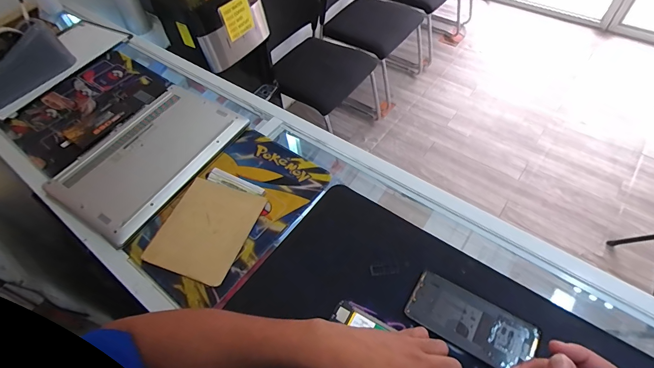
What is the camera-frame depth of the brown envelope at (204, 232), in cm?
54.5
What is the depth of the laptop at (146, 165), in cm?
64.2
